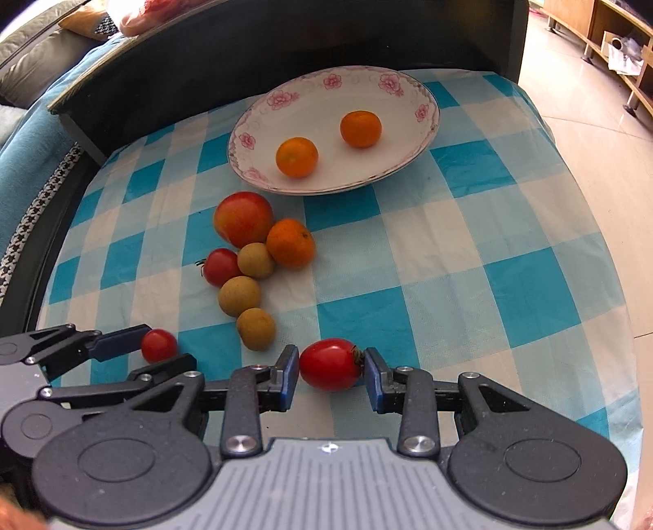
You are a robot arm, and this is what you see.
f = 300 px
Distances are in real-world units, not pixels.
straight-line distance the point at <144, 336> to the point at <461, 58>: 41.5cm
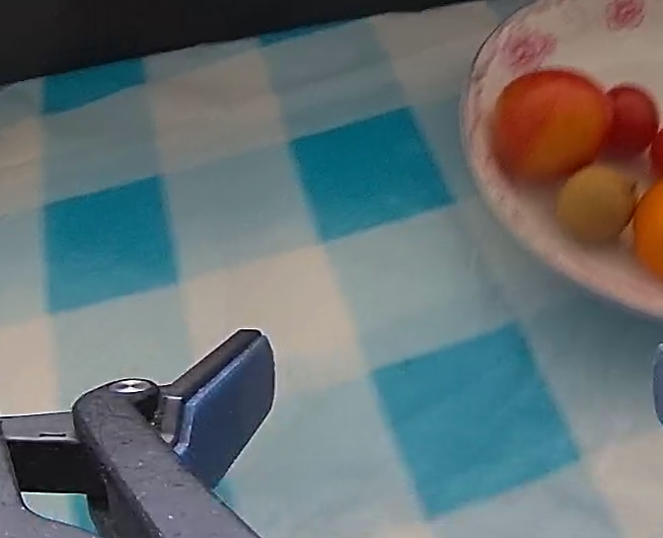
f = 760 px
straight-line distance the point at <20, 246> to the point at <46, 354>: 5.4cm
